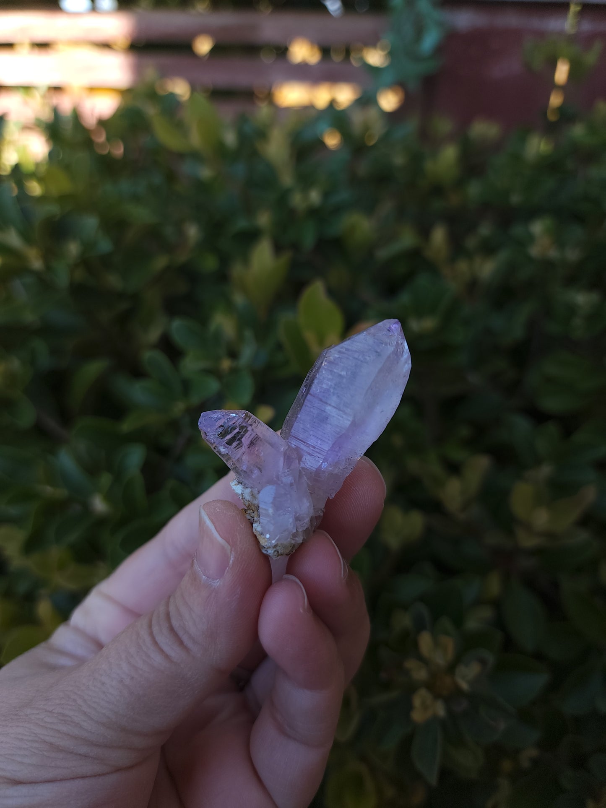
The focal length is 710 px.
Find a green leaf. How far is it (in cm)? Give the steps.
Location: (262, 275)
Edges: (255, 308), (270, 238)
Span in the image = √((270 − 255)² + (308 − 238)²) = 72 px
Physical span ≈ 4.8 cm
Distance = focal length × physical span / span in the image = 710 × 4.8 / 72 = 47.3 cm
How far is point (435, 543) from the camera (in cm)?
48.0
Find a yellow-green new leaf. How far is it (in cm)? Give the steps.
Location: (319, 318)
Edges: (313, 281), (326, 347)
Span in the image = √((326 − 313)² + (347 − 281)²) = 67 px
Physical span ≈ 4.0 cm
Distance = focal length × physical span / span in the image = 710 × 4.0 / 67 = 42.4 cm
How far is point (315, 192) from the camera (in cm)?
53.0
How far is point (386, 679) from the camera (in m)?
0.402
